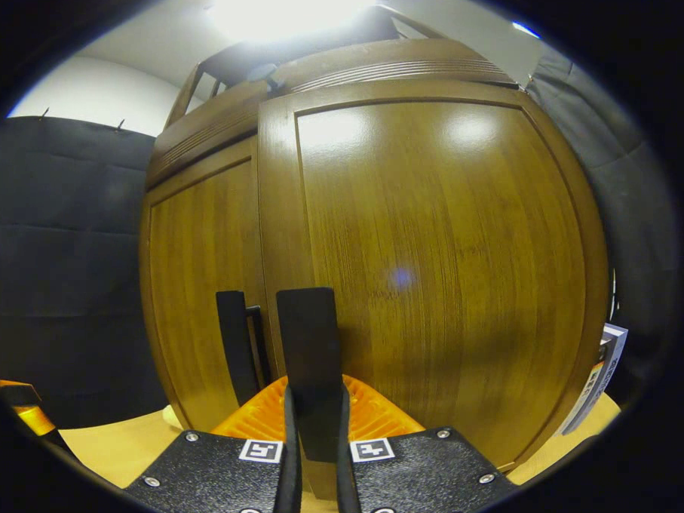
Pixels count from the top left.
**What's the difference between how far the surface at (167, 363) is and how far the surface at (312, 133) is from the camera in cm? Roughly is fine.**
Approx. 6cm.

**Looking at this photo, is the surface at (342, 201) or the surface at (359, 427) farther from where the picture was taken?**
The surface at (342, 201).

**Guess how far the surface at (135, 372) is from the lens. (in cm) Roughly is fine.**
Approx. 63cm.

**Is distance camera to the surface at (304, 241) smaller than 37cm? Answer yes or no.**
Yes.

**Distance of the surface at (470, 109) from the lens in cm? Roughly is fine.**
Approx. 16cm.

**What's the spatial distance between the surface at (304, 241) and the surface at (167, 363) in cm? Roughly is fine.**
Approx. 29cm.

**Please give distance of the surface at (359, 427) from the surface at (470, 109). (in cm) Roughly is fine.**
Approx. 27cm.

